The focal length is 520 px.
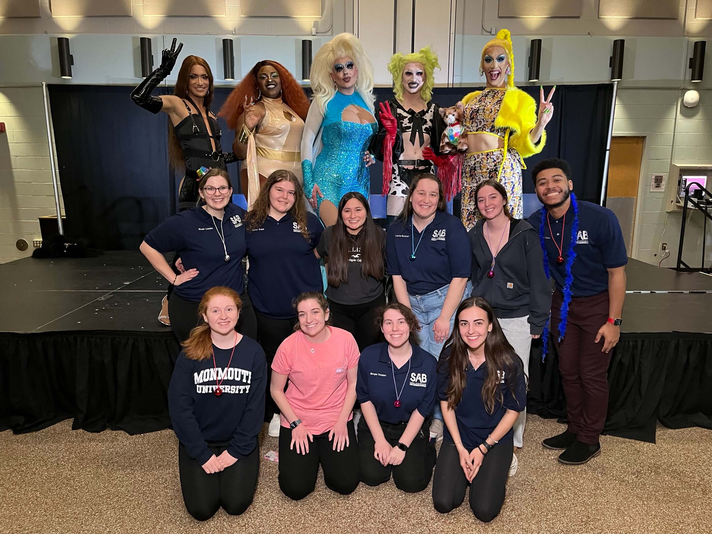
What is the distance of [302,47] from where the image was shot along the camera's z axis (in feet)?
19.3

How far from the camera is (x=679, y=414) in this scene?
2.83 meters

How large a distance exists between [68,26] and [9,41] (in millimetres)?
689

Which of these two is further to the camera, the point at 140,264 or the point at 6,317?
the point at 140,264

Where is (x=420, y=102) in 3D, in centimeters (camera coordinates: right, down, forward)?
(37, -93, 293)

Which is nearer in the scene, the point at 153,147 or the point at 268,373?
the point at 268,373

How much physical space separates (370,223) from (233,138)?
433 cm

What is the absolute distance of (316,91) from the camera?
293 cm

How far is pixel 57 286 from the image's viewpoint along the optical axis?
154 inches

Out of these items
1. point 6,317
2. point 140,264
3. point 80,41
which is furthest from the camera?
point 80,41

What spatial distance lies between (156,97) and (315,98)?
889mm

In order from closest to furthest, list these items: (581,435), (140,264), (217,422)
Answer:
(217,422)
(581,435)
(140,264)

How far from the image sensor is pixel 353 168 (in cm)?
290

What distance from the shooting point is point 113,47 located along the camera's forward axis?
19.3ft

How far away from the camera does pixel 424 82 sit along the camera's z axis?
2887 mm

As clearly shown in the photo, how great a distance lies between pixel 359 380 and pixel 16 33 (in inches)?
254

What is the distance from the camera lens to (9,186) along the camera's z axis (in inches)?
258

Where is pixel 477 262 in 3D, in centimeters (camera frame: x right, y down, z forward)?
(56, -2, 237)

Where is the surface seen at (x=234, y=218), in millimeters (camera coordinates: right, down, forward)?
(-570, -230, 2434)

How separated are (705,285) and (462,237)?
2849 mm

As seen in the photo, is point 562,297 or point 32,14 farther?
point 32,14

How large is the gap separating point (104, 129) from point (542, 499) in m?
5.94

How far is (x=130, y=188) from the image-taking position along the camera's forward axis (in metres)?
6.12
